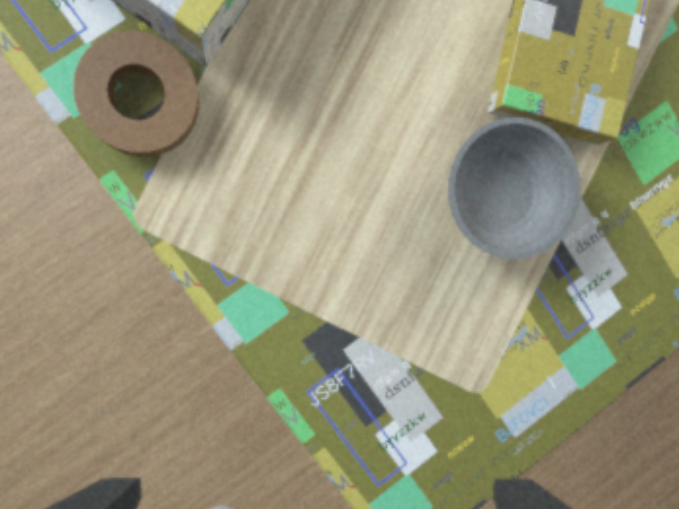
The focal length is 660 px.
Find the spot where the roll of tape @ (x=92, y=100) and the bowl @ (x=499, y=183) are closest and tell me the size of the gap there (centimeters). about 16 cm
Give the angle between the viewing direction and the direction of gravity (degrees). about 9°
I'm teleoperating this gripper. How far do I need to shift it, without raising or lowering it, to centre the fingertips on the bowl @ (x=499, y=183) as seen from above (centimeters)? about 18 cm
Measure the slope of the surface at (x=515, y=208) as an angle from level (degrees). about 1°
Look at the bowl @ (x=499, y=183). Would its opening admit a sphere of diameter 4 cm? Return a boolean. true
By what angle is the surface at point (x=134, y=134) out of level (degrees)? about 0°
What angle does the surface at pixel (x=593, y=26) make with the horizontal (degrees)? about 0°
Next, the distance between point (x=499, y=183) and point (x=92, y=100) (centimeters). about 26 cm
